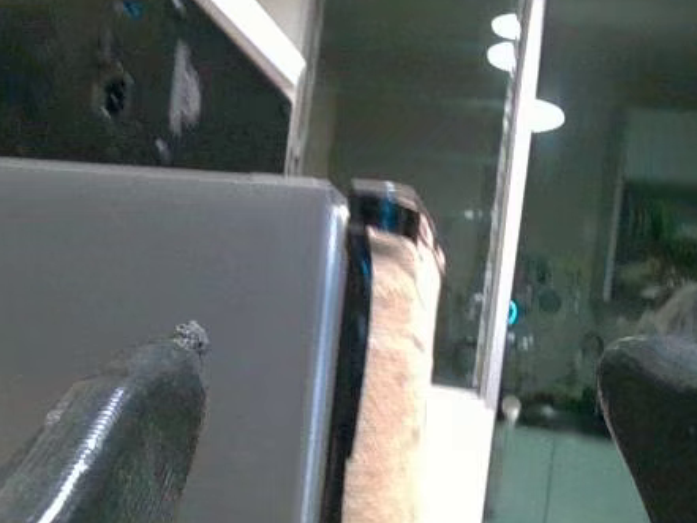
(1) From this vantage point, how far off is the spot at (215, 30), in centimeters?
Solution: 52.0 cm, roughly.
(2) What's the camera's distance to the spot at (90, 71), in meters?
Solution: Looks like 0.492 m.
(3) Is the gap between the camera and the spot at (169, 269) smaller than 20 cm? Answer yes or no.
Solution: no
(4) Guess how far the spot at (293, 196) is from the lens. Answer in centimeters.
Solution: Roughly 32.9 cm from the viewpoint.
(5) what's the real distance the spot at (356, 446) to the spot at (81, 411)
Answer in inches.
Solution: The distance is about 10.9 in.
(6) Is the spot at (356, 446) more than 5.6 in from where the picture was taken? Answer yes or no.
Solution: yes
